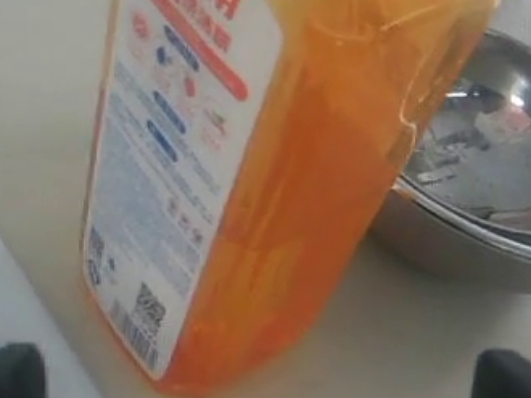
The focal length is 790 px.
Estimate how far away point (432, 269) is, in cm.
36.4
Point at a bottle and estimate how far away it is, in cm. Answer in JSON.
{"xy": [296, 18], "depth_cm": 17.9}
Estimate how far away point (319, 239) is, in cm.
26.0
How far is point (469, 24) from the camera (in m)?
0.206
